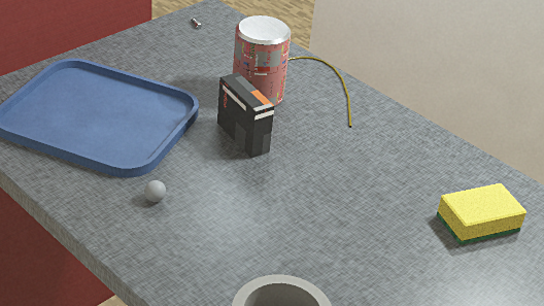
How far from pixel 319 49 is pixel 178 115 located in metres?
0.626

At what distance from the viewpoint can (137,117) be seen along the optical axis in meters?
1.136

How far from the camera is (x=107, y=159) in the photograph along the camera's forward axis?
1.063 m

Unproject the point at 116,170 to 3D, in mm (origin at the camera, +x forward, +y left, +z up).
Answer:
(1036, 187, -21)

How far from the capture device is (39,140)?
3.480 ft

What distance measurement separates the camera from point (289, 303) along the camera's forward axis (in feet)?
2.881

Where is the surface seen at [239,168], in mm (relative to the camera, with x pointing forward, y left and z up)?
(1076, 41, -19)

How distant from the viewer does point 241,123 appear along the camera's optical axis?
108.8 cm

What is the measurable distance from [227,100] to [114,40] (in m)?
0.280

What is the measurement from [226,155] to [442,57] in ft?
1.858

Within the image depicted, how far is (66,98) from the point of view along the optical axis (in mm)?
1157

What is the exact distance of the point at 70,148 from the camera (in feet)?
3.456

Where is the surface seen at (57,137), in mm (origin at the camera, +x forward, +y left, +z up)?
(1088, 273, 20)

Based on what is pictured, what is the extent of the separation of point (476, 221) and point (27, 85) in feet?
2.005

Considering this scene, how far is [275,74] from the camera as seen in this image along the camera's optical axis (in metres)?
1.149

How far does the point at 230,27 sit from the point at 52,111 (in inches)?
13.70

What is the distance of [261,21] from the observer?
1153 mm
